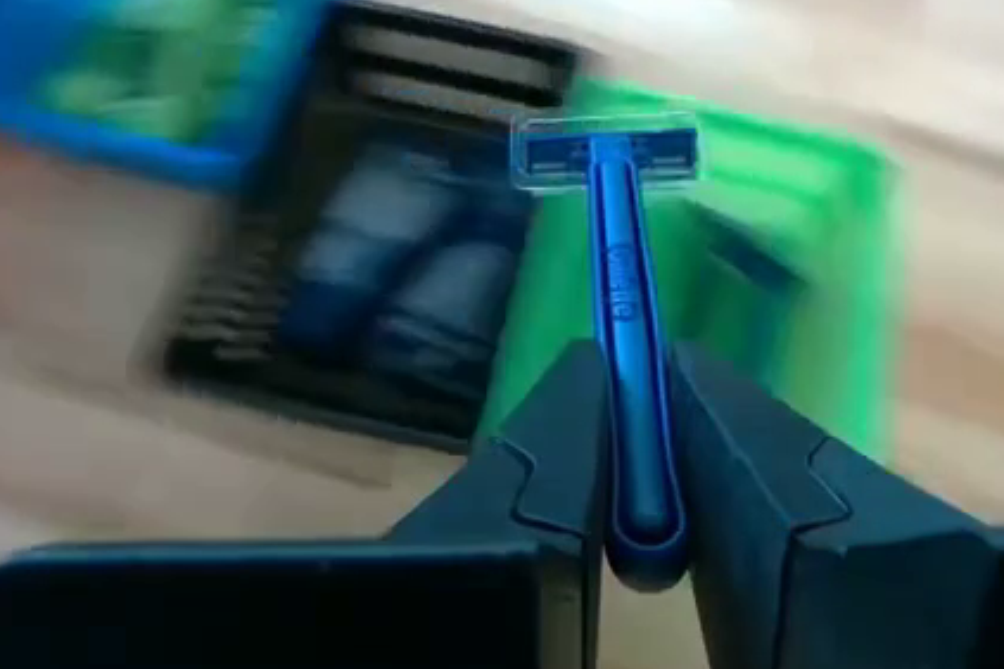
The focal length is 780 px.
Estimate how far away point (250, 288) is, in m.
0.284
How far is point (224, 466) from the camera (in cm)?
27.5
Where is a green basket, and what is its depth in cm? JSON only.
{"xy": [796, 183], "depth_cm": 30.0}
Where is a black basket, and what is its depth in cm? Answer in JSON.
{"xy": [421, 81], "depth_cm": 32.0}
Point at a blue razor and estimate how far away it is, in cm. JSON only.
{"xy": [615, 160], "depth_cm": 15.1}
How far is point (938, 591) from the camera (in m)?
0.041
